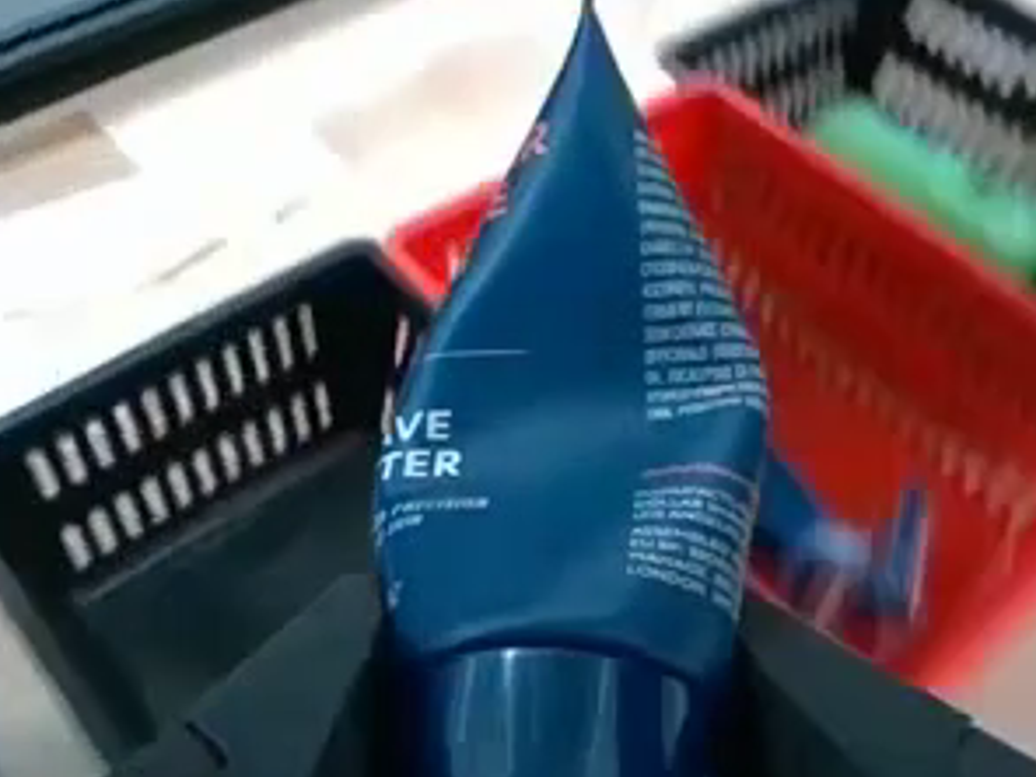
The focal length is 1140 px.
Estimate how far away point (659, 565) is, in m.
0.093
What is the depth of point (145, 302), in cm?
32.7
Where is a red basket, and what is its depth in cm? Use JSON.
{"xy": [950, 390], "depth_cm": 29.1}
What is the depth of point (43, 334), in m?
0.318
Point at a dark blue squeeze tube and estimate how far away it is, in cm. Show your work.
Location: (575, 439)
Edge pixels: (380, 489), (754, 507)
Apparent size = sqrt((754 - 380)^2 + (507 - 489)^2) = 374 px
Actual size ≈ 3.4 cm
Distance from the camera = focal length * actual size / apparent size = 1140 * 3.4 / 374 = 10.4 cm
